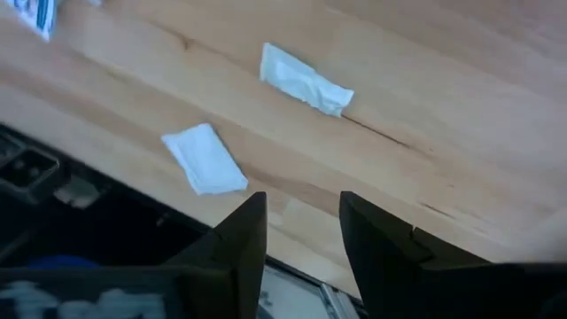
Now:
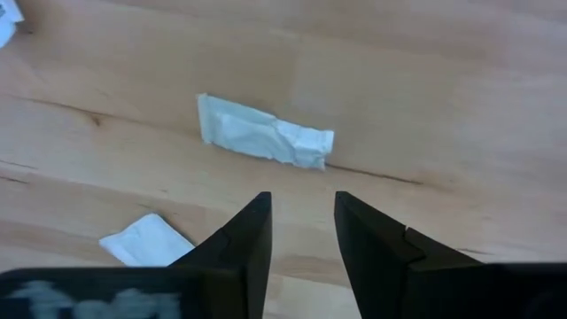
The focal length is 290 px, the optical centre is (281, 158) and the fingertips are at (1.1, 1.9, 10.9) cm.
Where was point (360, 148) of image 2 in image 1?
[369, 108]
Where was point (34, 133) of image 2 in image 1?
[138, 44]
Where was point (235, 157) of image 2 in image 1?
[278, 94]
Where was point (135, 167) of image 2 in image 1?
[204, 85]
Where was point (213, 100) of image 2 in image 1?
[273, 49]
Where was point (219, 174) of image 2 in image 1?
[263, 105]
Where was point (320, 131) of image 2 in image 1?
[344, 89]
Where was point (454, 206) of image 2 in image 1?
[429, 170]
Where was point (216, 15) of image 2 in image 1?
out of view
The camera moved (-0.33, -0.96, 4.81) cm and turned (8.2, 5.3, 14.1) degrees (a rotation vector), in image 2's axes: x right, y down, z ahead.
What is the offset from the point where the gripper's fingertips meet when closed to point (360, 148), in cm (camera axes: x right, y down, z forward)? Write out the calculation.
In image 1: (369, 108)
Lens distortion: small
Without the rotation = (369, 108) rotated by (-8.2, -5.3, -14.1) degrees = (330, 134)
Disparity in x = 330 − 360 = -30 px
Pixels from centre = 330 − 281 = 49 px
Depth = (focal length × move right − pixels from centre × move ahead) ÷ disparity = (290 × (-0.33) − 49 × 4.81) ÷ (-30) = (-95.7 − 235.69) ÷ (-30) = -331.39 ÷ (-30) = 11.0 cm
Right of the camera = (x − centre x) × depth ÷ focal length = (360 − 281) × 11.0 ÷ 290 = 3.0 cm
Down from the camera = (y − centre y) × depth ÷ focal length = (148 − 158) × 11.0 ÷ 290 = -0.4 cm
Offset = (right, down, depth) − fingertips = (3.0, -0.4, 11.0) − (1.1, 1.9, 10.9) = (1.9, -2.3, 0.1) cm
If I closed now, would that point be between the fingertips? no
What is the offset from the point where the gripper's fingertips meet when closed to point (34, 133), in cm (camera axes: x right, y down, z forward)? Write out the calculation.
In image 1: (138, 44)
Lens distortion: small
Without the rotation = (138, 44) rotated by (-8.2, -5.3, -14.1) degrees = (90, 126)
Disparity in x = 90 − 34 = 56 px
Pixels from centre = 90 − 281 = -191 px
Depth = (focal length × move right − pixels from centre × move ahead) ÷ disparity = (290 × (-0.33) − (-191) × 4.81) ÷ 56 = (-95.7 − (-918.71)) ÷ 56 = 823.01 ÷ 56 = 14.7 cm
Right of the camera ≈ -12.7 cm
Down from the camera ≈ -1.3 cm
Offset = (right, down, depth) − fingertips = (-12.7, -1.3, 14.7) − (1.1, 1.9, 10.9) = (-13.8, -3.2, 3.8) cm
If I closed now, would that point be between the fingertips? no
